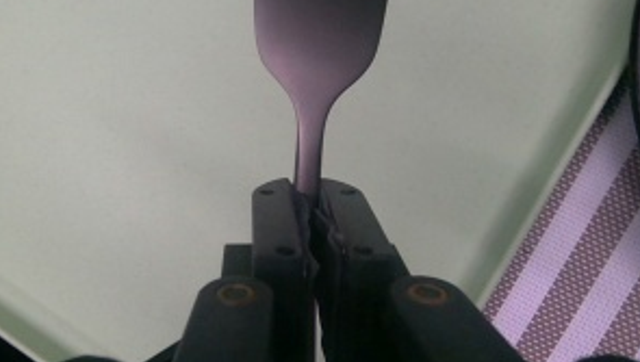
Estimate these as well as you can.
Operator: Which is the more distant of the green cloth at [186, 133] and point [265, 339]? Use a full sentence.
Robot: I don't see any green cloth in this image.
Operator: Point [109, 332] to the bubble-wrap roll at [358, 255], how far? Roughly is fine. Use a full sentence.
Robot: I don't see a bubble-wrap roll.
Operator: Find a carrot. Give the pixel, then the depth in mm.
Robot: I don't see the carrot anywhere in the frame.
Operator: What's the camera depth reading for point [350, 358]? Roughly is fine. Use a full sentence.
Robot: Point [350, 358] sits 76 mm from the camera.
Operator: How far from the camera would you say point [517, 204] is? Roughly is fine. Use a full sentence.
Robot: In this image, the depth of point [517, 204] is roughly 180 mm.
